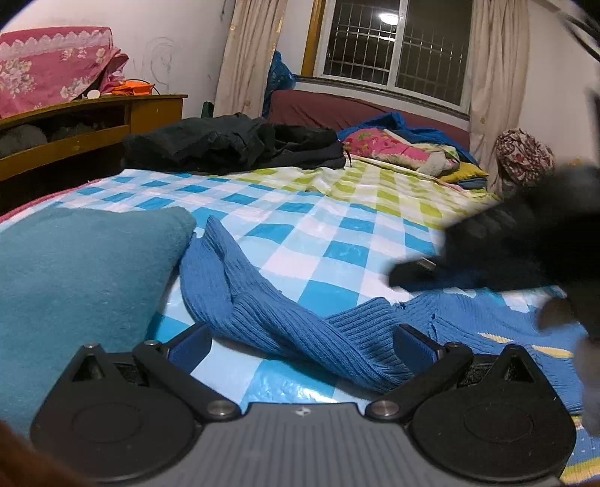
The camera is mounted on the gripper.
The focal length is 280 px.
The difference in camera distance, the point at (x=267, y=137) minus the point at (x=116, y=311), is 56.7 cm.
The difference in camera distance, the point at (x=281, y=304) minus the point at (x=355, y=394), is 3.2 cm.
The point at (x=186, y=257) sits 27.9 cm from the camera.
The vector from the point at (x=186, y=257) to the point at (x=331, y=244) has a length of 19.1 cm.
The actual distance between the point at (x=355, y=394) and the point at (x=281, y=304) is close to 8.4 cm.
The point at (x=331, y=244) has a depth from the camera of 37.7 cm.
